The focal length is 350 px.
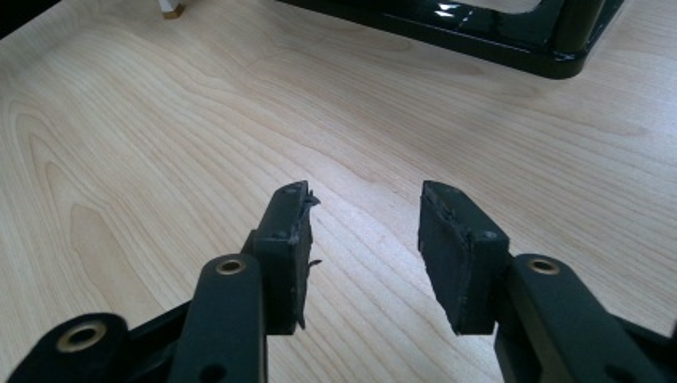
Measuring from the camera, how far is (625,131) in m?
0.163

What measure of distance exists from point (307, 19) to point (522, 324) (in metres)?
0.268

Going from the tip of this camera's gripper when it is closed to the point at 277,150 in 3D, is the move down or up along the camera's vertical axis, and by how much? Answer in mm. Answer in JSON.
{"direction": "up", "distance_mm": 31}

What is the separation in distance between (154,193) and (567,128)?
23.4 centimetres

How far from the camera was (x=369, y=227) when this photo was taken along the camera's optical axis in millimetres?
169

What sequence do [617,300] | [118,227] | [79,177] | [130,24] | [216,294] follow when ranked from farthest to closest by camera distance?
[130,24] → [79,177] → [118,227] → [617,300] → [216,294]

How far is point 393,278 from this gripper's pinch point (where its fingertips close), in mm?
54

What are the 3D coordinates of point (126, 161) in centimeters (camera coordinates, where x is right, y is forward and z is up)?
(-14.3, 23.5, 2.0)

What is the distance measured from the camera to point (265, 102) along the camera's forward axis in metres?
0.232

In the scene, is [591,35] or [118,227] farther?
[118,227]

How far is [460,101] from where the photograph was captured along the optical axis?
195 millimetres

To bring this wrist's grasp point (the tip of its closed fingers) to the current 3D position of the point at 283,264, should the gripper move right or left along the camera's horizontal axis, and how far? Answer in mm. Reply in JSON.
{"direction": "left", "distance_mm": 20}

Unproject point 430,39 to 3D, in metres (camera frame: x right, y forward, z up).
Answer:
(0.060, 0.223, 0.098)

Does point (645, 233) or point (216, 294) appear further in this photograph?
point (645, 233)

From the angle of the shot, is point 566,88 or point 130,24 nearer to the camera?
point 566,88

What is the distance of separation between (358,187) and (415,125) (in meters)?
0.050

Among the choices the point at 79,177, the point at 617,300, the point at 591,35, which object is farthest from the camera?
the point at 79,177

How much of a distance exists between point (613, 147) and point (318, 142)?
0.481ft

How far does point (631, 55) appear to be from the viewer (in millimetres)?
185

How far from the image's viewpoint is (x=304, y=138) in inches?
8.19

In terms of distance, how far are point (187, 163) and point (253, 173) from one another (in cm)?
4.9

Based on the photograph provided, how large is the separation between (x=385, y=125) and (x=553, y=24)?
0.109 meters

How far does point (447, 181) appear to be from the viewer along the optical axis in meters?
0.172

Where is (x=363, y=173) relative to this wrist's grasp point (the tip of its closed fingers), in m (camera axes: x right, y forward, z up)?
(0.005, 0.073, 0.016)

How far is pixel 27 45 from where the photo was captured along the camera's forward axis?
36.6 centimetres

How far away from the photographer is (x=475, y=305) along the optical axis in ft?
0.248

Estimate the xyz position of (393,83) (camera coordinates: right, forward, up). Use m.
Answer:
(0.034, 0.214, 0.066)
